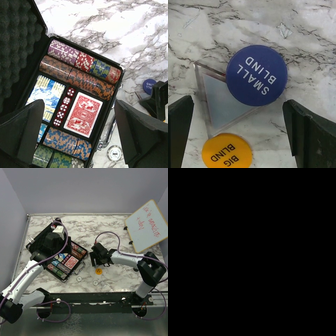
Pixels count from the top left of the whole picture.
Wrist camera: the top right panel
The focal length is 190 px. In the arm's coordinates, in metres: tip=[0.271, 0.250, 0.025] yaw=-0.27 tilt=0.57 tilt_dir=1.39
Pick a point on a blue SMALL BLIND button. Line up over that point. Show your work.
Blue SMALL BLIND button: pixel (255, 74)
Spot straight below the gripper: (239, 101)
Error right in the image ≈ 0.014 m
Error up in the image ≈ 0.024 m
Image right, in the arm's axes = (cos(yaw), sin(yaw)) = (cos(-0.27), sin(-0.27)) = (0.964, -0.267)
Image up, in the arm's axes = (-sin(yaw), cos(yaw)) = (0.267, 0.964)
Move = error right × image right + error up × image up = 0.014 × (0.964, -0.267) + 0.024 × (0.267, 0.964) = (0.020, 0.019) m
New position = tip + move = (0.271, 0.250) + (0.020, 0.019) = (0.291, 0.269) m
Distance to move = √(0.020² + 0.019²) = 0.028 m
Lined up before the move (within 0.02 m)? 0.028 ≥ 0.02, so no
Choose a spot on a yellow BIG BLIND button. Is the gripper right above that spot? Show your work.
Yellow BIG BLIND button: pixel (226, 154)
Spot straight below the gripper: (239, 101)
Error right in the image ≈ -0.015 m
Error up in the image ≈ -0.058 m
Image right, in the arm's axes = (cos(yaw), sin(yaw)) = (cos(-0.27), sin(-0.27)) = (0.964, -0.267)
Image up, in the arm's axes = (-sin(yaw), cos(yaw)) = (0.267, 0.964)
Move = error right × image right + error up × image up = -0.015 × (0.964, -0.267) + (-0.058) × (0.267, 0.964) = (-0.030, -0.052) m
New position = tip + move = (0.271, 0.250) + (-0.030, -0.052) = (0.241, 0.198) m
Distance to move = √((-0.030)² + (-0.052)²) = 0.060 m
Lined up (within 0.02 m)? 0.060 ≥ 0.02, so no
